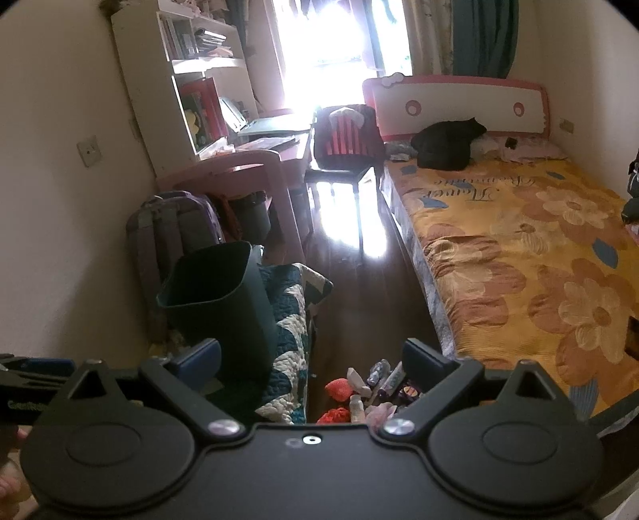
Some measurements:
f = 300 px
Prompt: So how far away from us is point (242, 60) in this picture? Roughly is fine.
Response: Roughly 1.6 m

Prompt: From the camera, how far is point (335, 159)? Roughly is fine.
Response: Roughly 1.9 m

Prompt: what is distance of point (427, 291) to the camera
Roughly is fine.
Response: Roughly 1.1 m

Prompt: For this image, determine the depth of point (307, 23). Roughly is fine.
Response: Roughly 1.7 m

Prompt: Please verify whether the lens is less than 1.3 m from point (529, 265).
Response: Yes

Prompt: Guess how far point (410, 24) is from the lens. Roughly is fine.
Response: Roughly 1.4 m

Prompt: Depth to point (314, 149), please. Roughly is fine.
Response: Roughly 2.0 m

